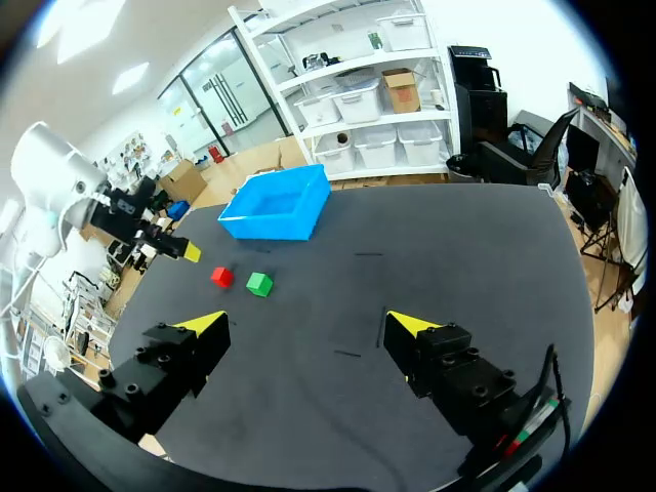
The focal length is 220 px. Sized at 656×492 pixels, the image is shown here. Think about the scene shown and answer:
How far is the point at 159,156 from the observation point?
350.9 centimetres

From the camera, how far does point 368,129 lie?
1.442 metres

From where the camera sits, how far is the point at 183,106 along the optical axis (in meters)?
3.183

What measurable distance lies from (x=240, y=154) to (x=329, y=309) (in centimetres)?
401.0

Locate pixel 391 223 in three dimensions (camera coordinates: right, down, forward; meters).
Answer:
(0.132, -0.027, 0.367)

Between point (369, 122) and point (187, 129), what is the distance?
13.953 ft

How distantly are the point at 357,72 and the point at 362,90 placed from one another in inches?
11.34

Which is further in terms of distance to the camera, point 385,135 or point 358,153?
point 358,153

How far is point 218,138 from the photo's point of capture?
11.933 feet

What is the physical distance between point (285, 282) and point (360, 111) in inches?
47.24

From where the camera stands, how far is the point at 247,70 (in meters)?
2.587

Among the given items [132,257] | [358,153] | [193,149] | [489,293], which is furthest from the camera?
[193,149]

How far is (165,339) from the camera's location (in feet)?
0.200

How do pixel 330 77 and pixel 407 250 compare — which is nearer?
pixel 407 250

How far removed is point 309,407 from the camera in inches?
8.33

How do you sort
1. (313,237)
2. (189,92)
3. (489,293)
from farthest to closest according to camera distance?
(189,92) > (313,237) > (489,293)

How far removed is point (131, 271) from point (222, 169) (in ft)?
7.847

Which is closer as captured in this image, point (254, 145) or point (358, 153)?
point (358, 153)

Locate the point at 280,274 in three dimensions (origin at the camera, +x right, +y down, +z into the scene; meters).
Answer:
(-0.064, 0.063, 0.386)

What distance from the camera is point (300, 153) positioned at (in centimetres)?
250.4

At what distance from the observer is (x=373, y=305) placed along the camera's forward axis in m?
0.280

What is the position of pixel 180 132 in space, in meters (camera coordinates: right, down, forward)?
(-2.988, -2.368, 3.693)

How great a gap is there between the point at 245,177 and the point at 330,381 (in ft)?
9.200
